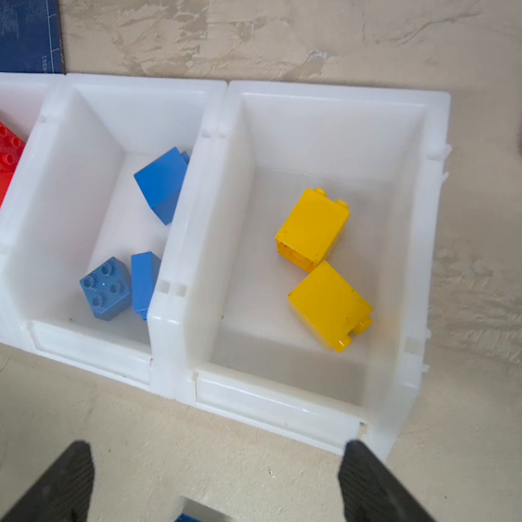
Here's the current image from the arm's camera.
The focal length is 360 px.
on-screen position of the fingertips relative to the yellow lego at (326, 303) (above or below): below
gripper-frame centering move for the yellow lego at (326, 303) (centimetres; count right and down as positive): [6.8, 3.0]
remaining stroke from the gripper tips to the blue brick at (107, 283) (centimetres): 17.0
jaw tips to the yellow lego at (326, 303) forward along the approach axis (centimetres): 11.9
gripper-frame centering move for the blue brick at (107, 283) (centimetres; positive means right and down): [-7.8, 4.6]
